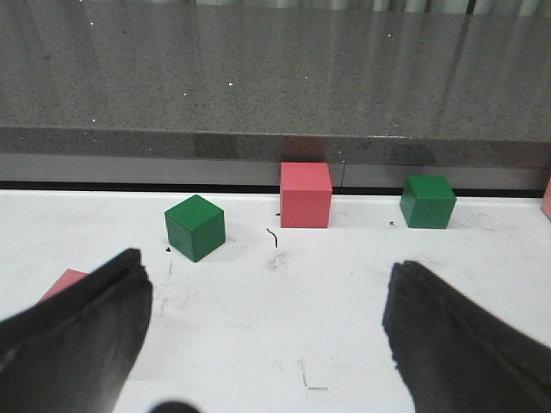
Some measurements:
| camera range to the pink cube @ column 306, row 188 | 49.5 centimeters |
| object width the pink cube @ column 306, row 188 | 6.0 centimeters |
